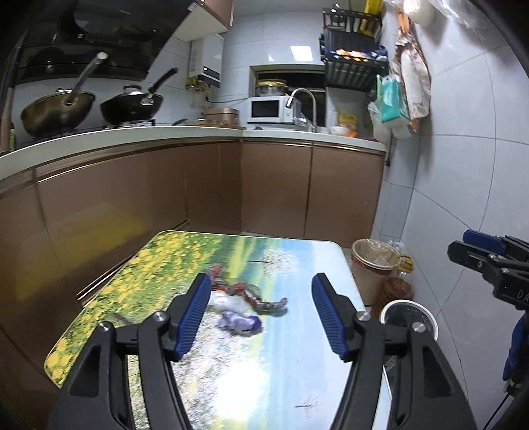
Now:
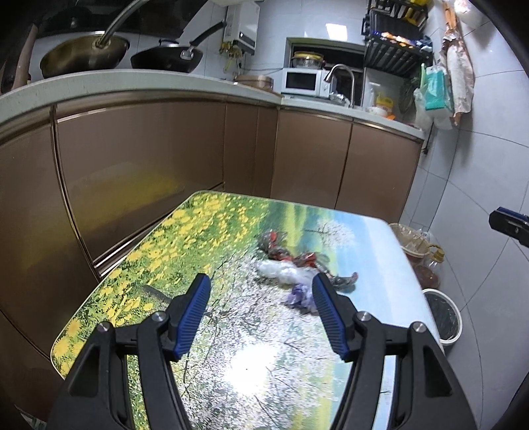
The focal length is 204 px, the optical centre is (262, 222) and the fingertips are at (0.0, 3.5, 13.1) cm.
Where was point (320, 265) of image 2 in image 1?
[251, 293]
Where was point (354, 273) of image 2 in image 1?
[283, 298]
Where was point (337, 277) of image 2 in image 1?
[266, 302]
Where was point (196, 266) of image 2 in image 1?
[153, 297]
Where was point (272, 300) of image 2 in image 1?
[208, 323]
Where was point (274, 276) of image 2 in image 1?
[211, 304]
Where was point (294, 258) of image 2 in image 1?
[227, 288]
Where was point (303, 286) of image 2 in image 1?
[228, 312]
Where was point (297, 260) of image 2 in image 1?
[229, 290]
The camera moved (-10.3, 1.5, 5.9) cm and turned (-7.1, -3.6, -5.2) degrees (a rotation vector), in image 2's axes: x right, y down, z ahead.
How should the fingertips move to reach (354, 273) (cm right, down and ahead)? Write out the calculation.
Same point in image 1: (283, 298)
Lens distortion: too large to triangulate
Depth ~ 30.8 cm
Right of the camera ~ 15.5 cm
Down from the camera ~ 8.6 cm
From the fingertips = (right, down, depth) - fingertips = (15.5, 8.6, 30.8) - (0.0, 3.5, 13.1) = (15.5, 5.1, 17.7) cm
Between the fingers? no
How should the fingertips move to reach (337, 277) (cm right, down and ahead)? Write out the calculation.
Same point in image 1: (266, 302)
Lens distortion: too large to triangulate
Depth ~ 30.6 cm
Right of the camera ~ 12.3 cm
Down from the camera ~ 8.8 cm
From the fingertips = (right, down, depth) - fingertips = (12.3, 8.8, 30.6) - (0.0, 3.5, 13.1) = (12.3, 5.3, 17.5) cm
Between the fingers? no
